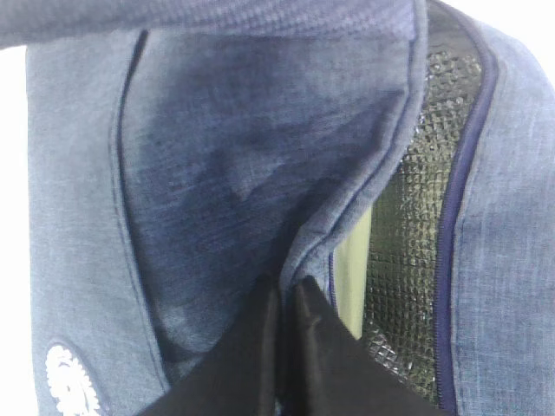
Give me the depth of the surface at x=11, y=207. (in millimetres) The depth is 201 mm.
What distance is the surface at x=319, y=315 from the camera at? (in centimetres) Roughly 9.3 cm from the viewpoint.
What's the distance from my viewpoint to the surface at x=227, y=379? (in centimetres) Maybe 7.1 cm.
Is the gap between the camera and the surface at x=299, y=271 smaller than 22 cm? yes
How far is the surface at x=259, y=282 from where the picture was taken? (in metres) I'd estimate 0.110 m.
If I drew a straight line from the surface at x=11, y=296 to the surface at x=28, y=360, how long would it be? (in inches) About 1.3 in, straight-line.
